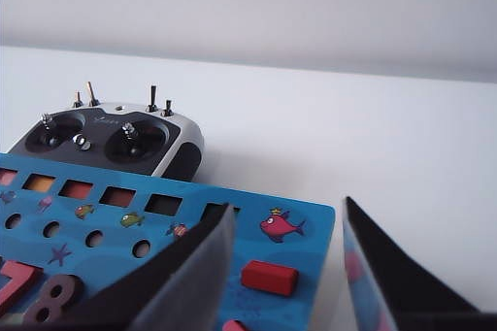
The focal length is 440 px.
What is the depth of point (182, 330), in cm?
10.0
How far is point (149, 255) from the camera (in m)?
0.288
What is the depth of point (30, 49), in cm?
67.0
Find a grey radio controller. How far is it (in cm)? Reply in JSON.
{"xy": [109, 141], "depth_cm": 37.6}
